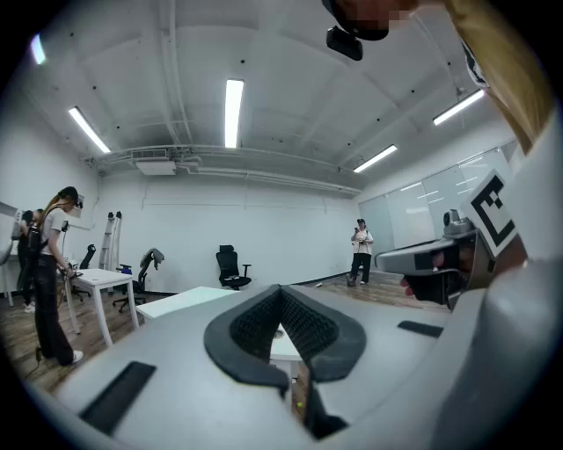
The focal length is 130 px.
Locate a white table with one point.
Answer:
<188, 301>
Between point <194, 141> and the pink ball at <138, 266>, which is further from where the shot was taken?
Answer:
Not in frame.
